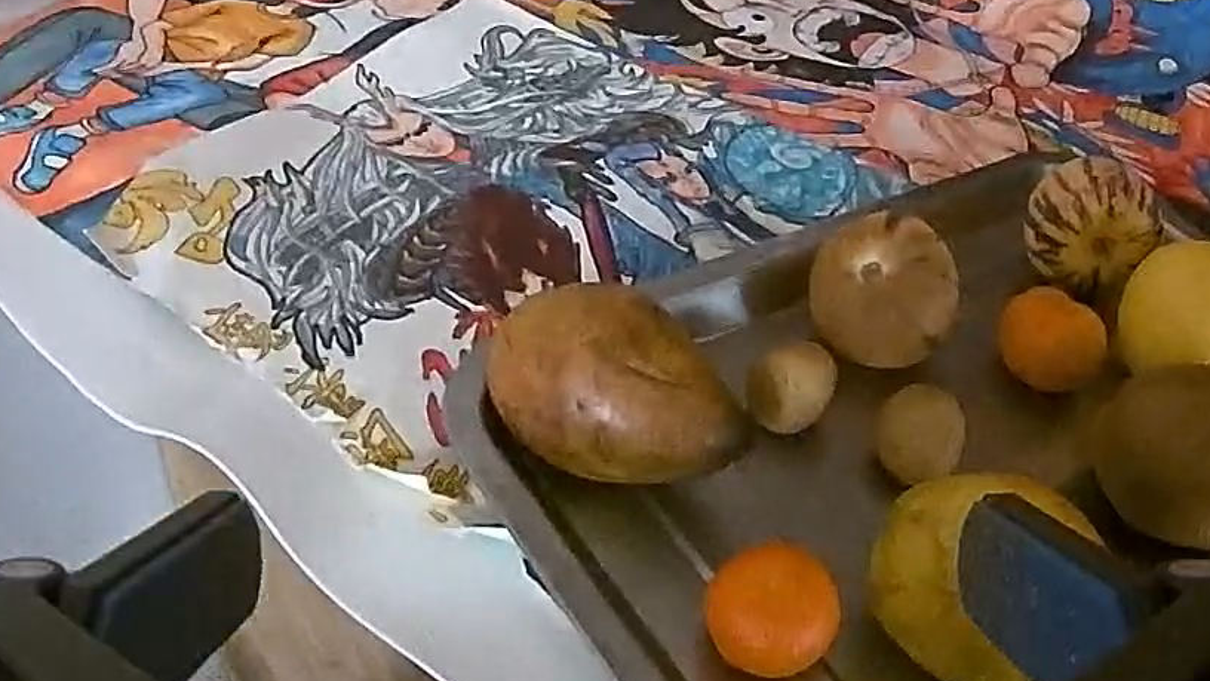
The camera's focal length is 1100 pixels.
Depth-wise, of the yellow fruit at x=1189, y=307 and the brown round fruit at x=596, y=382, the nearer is the brown round fruit.
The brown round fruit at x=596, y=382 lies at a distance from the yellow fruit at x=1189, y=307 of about 194 mm.
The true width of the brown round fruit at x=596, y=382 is 65 mm.
